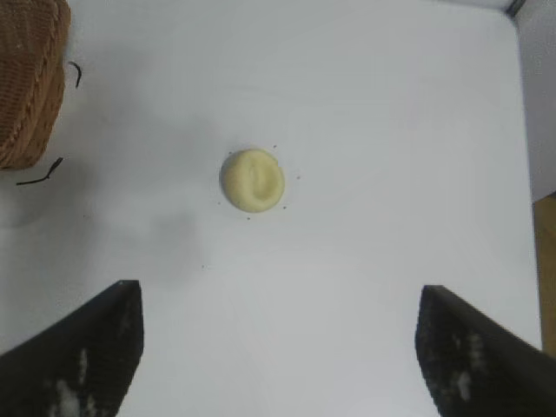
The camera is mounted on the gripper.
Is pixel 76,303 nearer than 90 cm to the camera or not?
Yes.
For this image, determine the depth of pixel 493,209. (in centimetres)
47.8 cm.
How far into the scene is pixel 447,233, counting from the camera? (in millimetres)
463 mm.
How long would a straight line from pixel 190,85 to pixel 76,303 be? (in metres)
0.265 m.
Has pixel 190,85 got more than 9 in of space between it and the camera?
Yes.
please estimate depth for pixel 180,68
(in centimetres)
52.9 cm.
